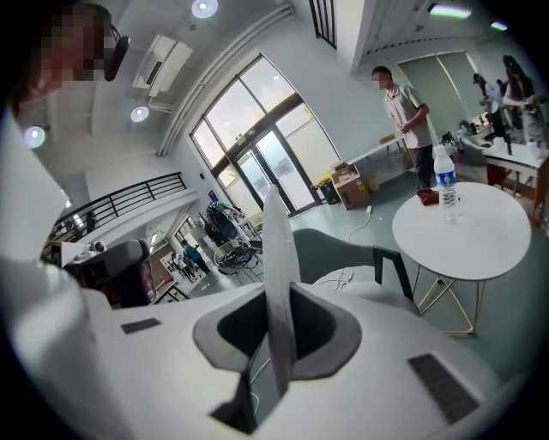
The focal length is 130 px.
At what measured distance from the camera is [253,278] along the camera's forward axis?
79.10 inches

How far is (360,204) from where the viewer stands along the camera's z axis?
6.784 ft

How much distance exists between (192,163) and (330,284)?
16.197ft

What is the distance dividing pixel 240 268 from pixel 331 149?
3027 millimetres

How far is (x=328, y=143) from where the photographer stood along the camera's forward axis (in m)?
2.654

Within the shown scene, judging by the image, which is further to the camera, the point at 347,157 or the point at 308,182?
the point at 308,182

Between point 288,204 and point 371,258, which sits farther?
point 288,204

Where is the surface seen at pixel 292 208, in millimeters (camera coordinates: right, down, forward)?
(388, -319, 3594)

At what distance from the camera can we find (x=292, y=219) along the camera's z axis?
3.446 m

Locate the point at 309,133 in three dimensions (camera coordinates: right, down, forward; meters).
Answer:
(0.712, -2.037, 2.699)

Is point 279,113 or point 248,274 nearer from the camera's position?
point 248,274

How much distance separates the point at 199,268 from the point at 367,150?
19.786 ft

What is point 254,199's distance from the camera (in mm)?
3842

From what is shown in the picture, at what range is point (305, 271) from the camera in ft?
1.852

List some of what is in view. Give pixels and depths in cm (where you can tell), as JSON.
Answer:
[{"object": "bottle", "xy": [443, 185]}, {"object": "chair", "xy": [339, 250], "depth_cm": 52.3}]

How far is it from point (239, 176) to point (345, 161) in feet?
9.320

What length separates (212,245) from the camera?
4.285 m

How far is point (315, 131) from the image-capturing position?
8.618 feet
